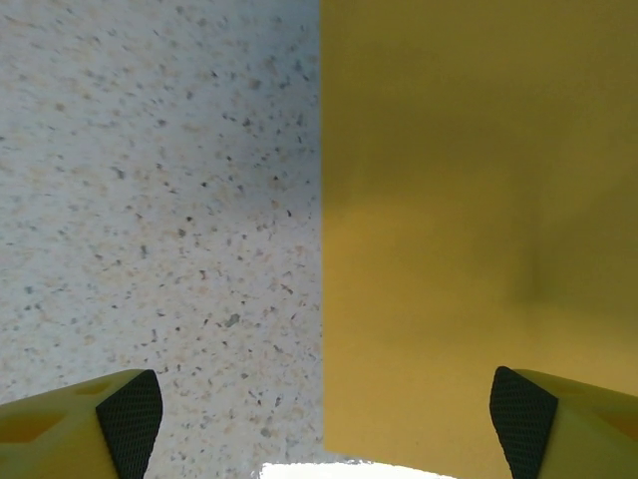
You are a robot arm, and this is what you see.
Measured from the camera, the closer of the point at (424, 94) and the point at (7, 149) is the point at (424, 94).
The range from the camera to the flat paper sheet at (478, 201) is 11.4cm.
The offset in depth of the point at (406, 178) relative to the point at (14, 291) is -6.4cm.
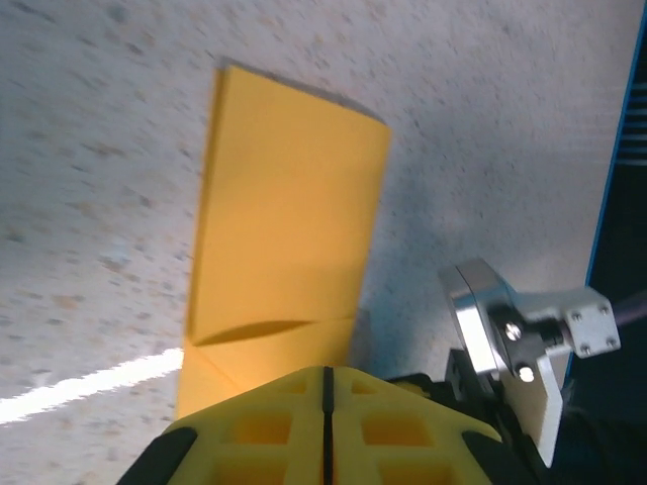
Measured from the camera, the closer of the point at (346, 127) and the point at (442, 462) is the point at (442, 462).
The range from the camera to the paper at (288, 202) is 16.3cm.
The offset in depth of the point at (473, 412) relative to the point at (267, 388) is 10.3cm.
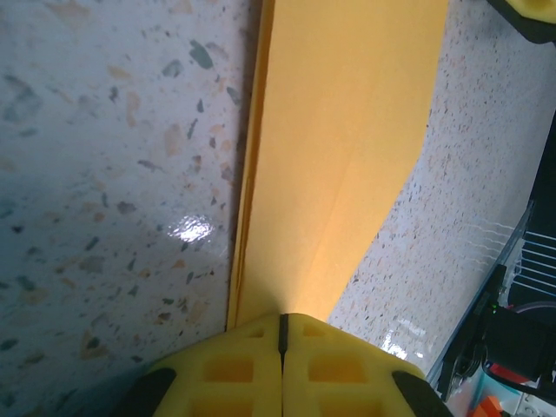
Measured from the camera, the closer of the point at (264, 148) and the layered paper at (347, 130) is the point at (264, 148).
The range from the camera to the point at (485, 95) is 19.0cm.
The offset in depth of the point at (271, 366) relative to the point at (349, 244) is -5.0cm.
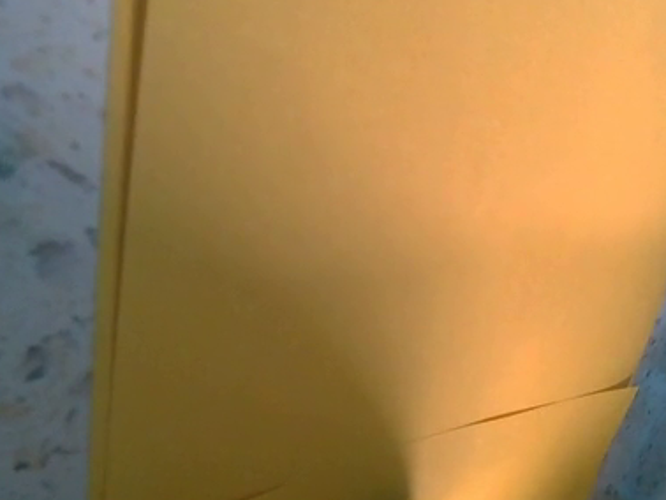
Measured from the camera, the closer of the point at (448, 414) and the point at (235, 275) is the point at (235, 275).
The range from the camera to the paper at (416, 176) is 7.1cm.
